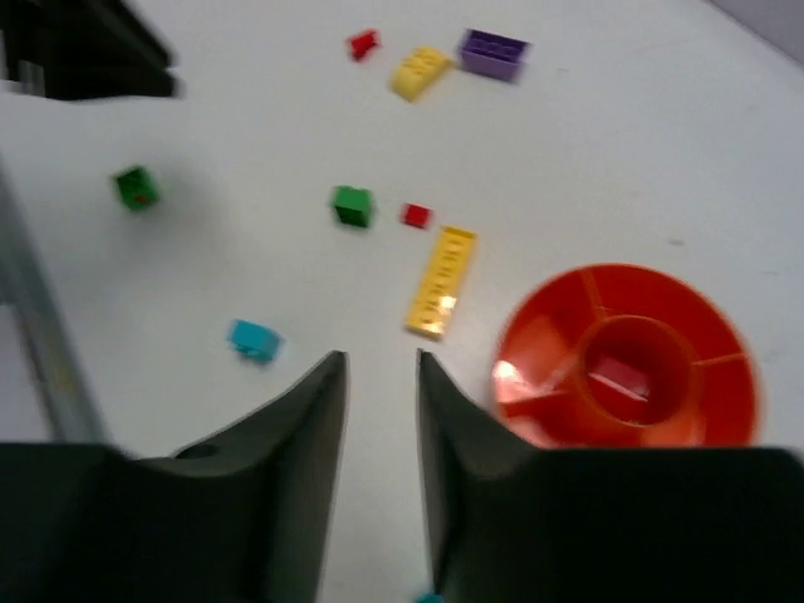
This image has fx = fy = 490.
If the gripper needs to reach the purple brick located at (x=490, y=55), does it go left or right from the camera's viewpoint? right
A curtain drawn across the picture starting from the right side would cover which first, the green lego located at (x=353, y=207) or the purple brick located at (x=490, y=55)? the purple brick
